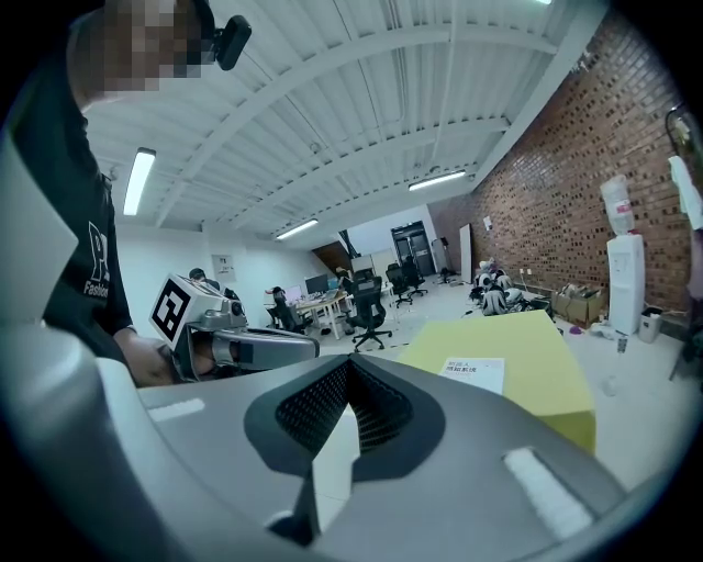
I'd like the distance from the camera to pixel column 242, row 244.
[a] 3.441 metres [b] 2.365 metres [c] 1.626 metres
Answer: a
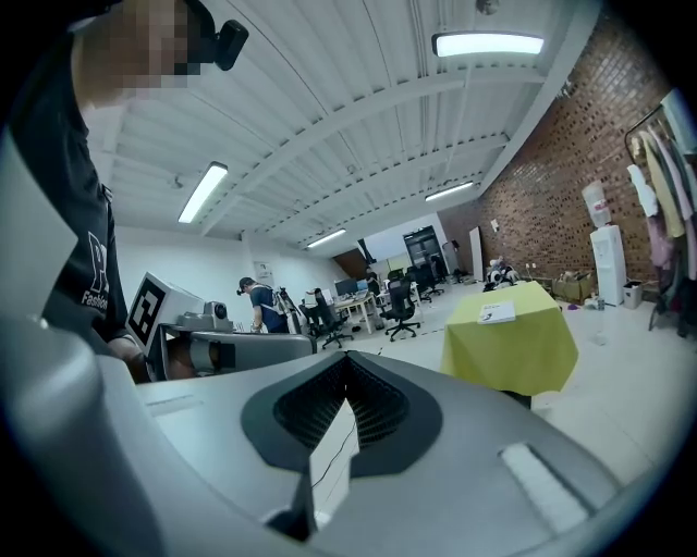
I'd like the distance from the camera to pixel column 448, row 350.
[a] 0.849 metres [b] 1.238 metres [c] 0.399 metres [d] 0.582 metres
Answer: a
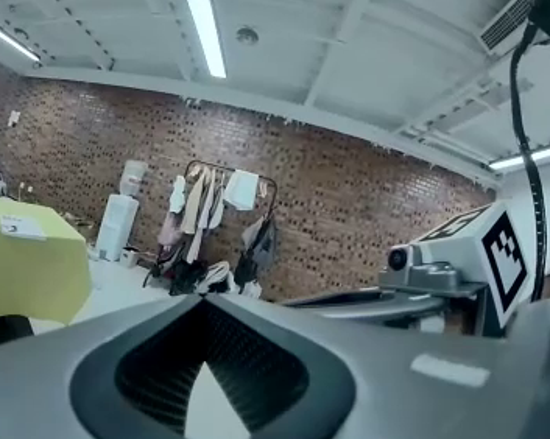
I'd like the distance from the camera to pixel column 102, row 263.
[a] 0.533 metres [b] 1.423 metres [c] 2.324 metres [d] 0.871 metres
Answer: c
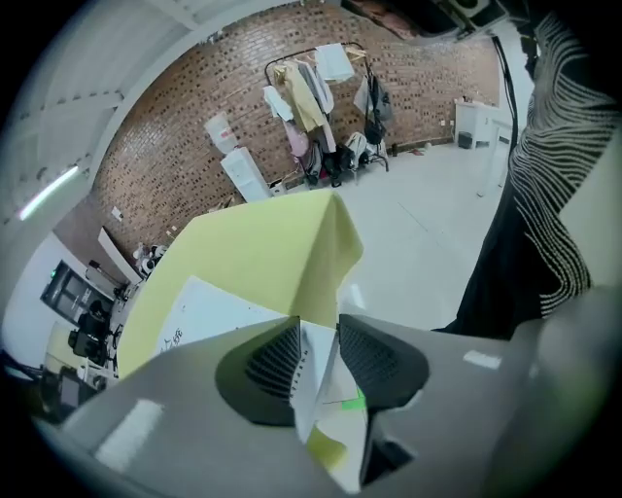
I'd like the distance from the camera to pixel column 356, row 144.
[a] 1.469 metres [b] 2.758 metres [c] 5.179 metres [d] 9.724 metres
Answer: a
